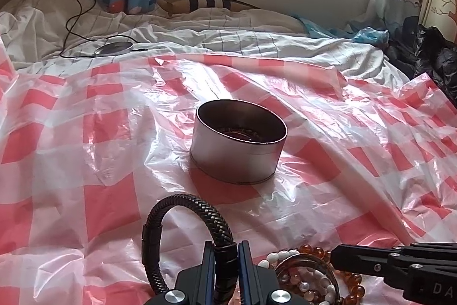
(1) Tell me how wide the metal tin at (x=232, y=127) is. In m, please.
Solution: 0.088
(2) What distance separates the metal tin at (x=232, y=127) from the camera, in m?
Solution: 0.292
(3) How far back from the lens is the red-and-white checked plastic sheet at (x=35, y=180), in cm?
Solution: 19.3
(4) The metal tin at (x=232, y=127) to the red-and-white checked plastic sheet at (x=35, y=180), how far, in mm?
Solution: 231
